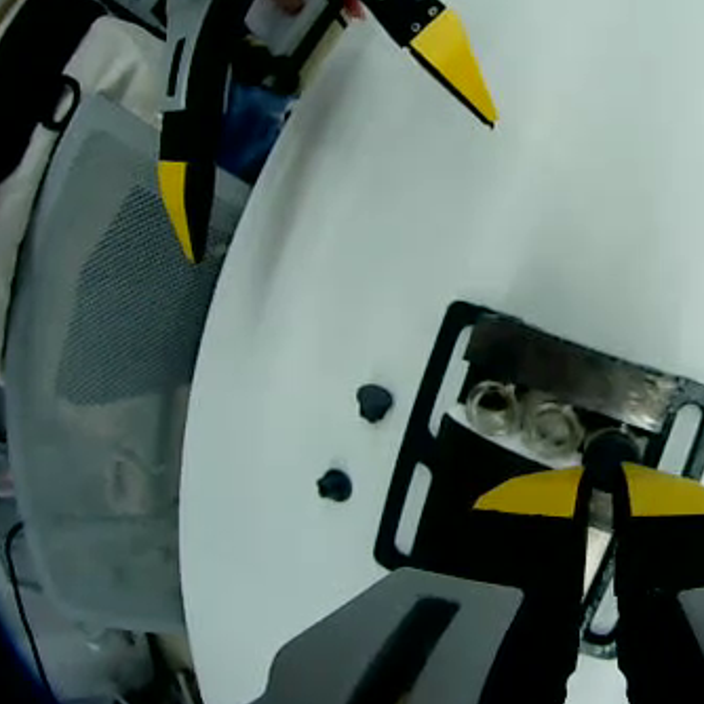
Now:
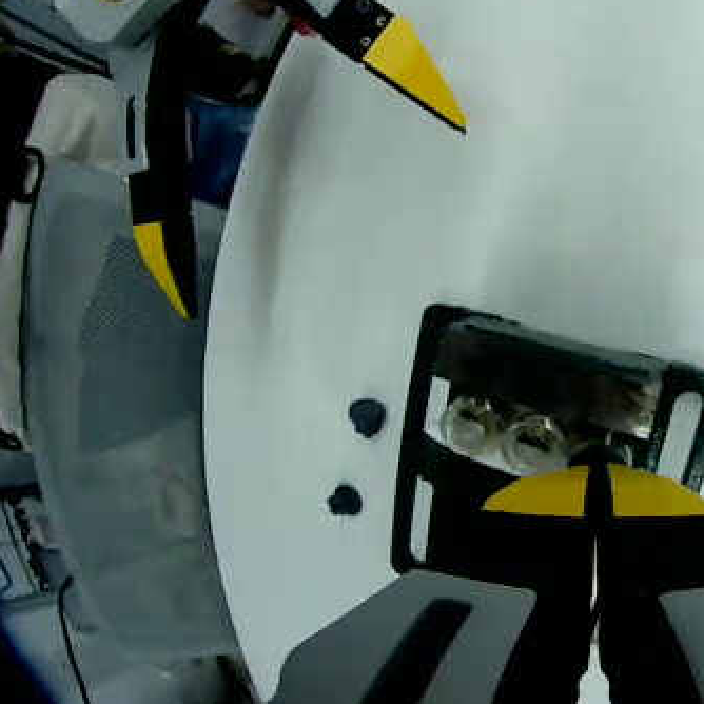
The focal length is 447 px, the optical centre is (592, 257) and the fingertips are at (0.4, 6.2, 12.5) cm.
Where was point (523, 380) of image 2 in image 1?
[545, 366]
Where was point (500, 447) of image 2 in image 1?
[518, 431]
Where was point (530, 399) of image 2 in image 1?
[550, 385]
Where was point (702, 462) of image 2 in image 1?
[698, 470]
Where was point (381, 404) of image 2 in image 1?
[388, 392]
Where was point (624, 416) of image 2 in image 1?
[639, 410]
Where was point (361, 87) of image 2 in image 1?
[402, 84]
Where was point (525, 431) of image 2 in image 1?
[544, 417]
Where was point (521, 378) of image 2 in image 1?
[543, 364]
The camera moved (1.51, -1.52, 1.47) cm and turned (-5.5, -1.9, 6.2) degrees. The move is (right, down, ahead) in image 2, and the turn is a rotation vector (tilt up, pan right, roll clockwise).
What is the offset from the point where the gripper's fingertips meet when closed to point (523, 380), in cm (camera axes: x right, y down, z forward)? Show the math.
Match in image 1: (545, 366)
Lens distortion: small
With the camera's turn undone = (545, 366) rotated by (5.5, 1.9, -6.2) degrees = (570, 325)
Parallax in y = 325 − 380 = -55 px
Pixels from centre = 325 − 257 = 68 px
Depth = (focal length × move down − pixels from centre × move ahead) ÷ parallax = (447 × (-1.52) − 68 × 1.47) ÷ (-55) = (-679.44 − 99.96) ÷ (-55) = -779.4 ÷ (-55) = 14.2 cm
Right of the camera = (x − centre x) × depth ÷ focal length = (523 − 592) × 14.2 ÷ 447 = -2.2 cm
Down from the camera = (y − centre y) × depth ÷ focal length = (380 − 257) × 14.2 ÷ 447 = 3.9 cm
Offset = (right, down, depth) − fingertips = (-2.2, 3.9, 14.2) − (0.4, 6.2, 12.5) = (-2.6, -2.3, 1.7) cm
Between the fingers? no
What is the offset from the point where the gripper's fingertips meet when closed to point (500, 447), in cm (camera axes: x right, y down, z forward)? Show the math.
Match in image 1: (518, 431)
Lens distortion: too large to triangulate
Depth ≈ 13.6 cm
Right of the camera ≈ -3.0 cm
Down from the camera ≈ 6.3 cm
Offset = (right, down, depth) − fingertips = (-3.0, 6.3, 13.6) − (0.4, 6.2, 12.5) = (-3.4, 0.1, 1.1) cm
Between the fingers? maybe
